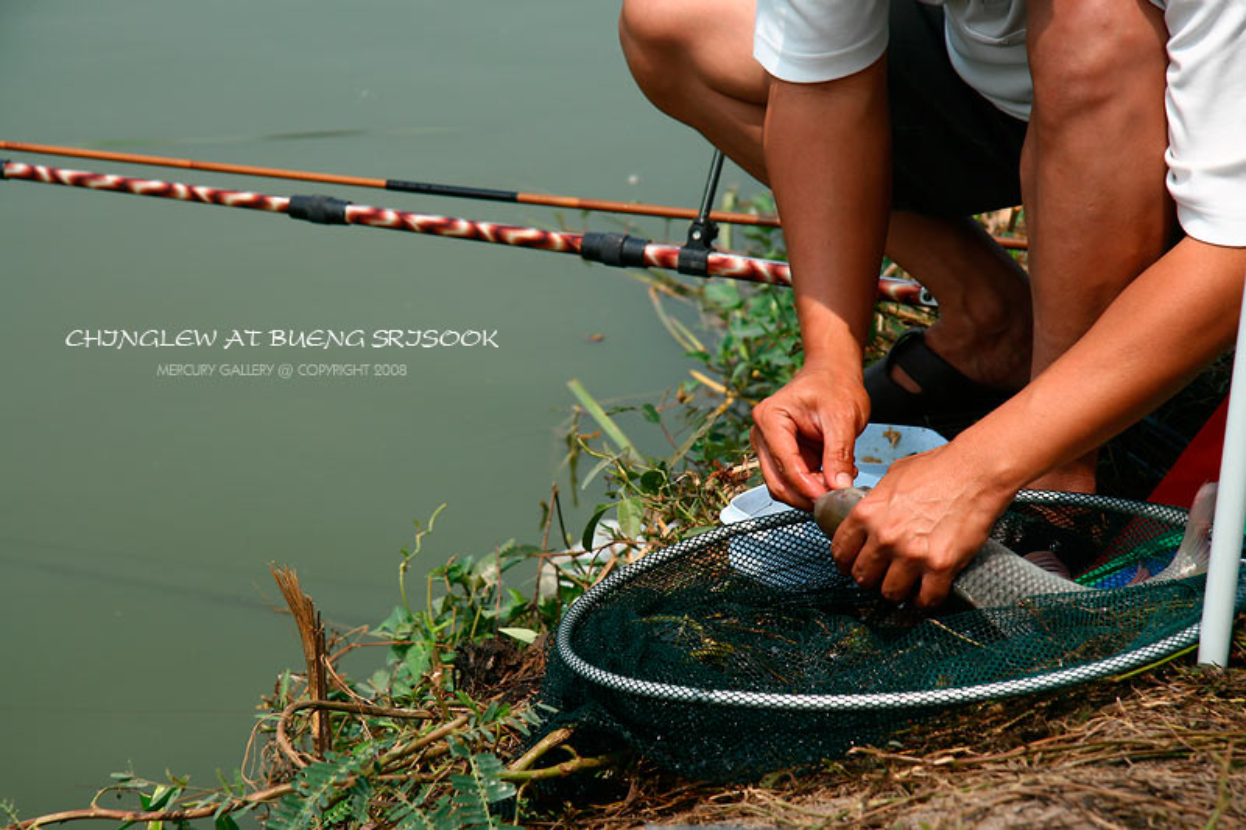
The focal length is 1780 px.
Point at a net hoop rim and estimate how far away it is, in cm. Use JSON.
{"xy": [877, 696], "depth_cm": 106.2}
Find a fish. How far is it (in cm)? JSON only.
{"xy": [1025, 573], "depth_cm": 115.7}
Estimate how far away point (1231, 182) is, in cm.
108.5
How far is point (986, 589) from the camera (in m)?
1.16
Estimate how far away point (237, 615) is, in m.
1.71
